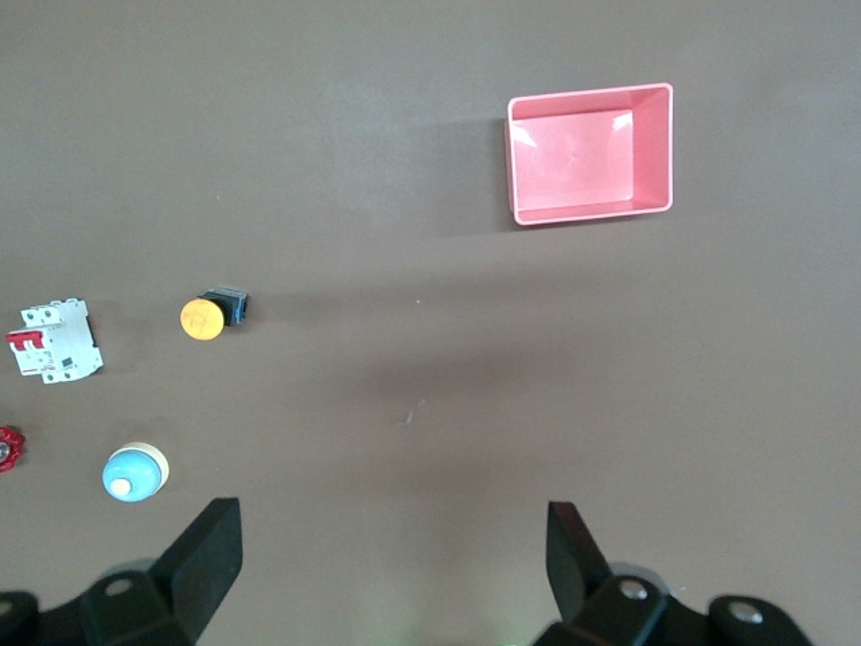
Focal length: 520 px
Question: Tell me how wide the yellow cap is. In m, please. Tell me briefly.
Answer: Edge to edge, the yellow cap spans 0.040 m.

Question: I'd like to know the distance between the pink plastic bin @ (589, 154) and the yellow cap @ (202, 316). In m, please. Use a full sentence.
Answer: In the real scene, the pink plastic bin @ (589, 154) and the yellow cap @ (202, 316) are separated by 0.409 m, point to point.

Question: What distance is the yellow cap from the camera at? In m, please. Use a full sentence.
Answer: The range from the camera to the yellow cap is 0.477 m.

